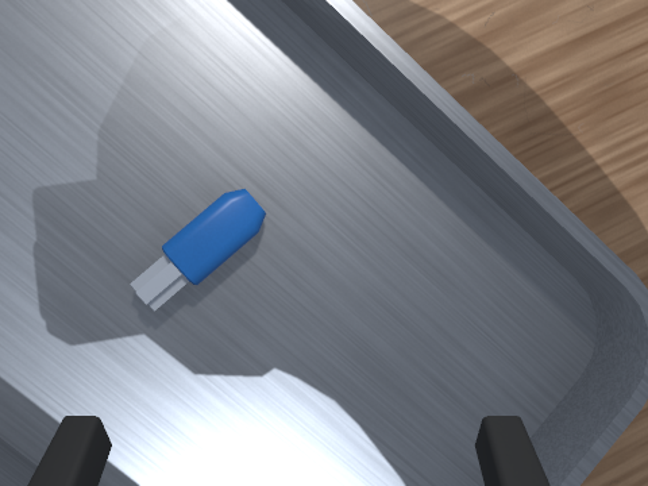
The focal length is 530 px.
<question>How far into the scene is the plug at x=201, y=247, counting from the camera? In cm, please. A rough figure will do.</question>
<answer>17</answer>
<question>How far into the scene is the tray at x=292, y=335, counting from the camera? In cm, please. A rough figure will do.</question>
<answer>19</answer>
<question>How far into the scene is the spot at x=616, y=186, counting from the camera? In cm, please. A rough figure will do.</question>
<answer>21</answer>
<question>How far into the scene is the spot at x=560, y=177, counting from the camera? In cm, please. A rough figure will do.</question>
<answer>20</answer>
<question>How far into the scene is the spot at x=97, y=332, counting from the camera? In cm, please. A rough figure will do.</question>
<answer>18</answer>
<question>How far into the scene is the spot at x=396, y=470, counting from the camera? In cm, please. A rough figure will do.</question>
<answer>19</answer>
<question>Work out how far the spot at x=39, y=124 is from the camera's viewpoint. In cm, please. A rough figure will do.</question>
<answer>17</answer>
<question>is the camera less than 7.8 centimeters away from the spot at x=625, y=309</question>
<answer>No</answer>
